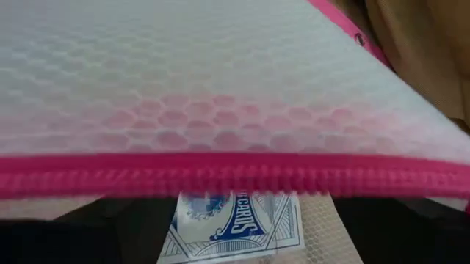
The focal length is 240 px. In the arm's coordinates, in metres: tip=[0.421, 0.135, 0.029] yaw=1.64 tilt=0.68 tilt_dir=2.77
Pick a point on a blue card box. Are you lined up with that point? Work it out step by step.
Blue card box: at (235, 223)
Where the gripper would land if lowered straight down: (226, 176)
Error right in the picture ≈ 0.005 m
Error up in the picture ≈ -0.027 m
Picture right, in the arm's axes = (cos(yaw), sin(yaw)) = (cos(1.64), sin(1.64)) = (-0.069, 0.998)
Picture up, in the arm's axes = (-sin(yaw), cos(yaw)) = (-0.998, -0.069)
Move = error right × picture right + error up × picture up = 0.005 × (-0.069, 0.998) + (-0.027) × (-0.998, -0.069) = (0.027, 0.007) m
New position = tip + move = (0.421, 0.135) + (0.027, 0.007) = (0.448, 0.142) m
Distance to move = √(0.027² + 0.007²) = 0.028 m
Lined up (within 0.02 m)? 0.028 ≥ 0.02, so no
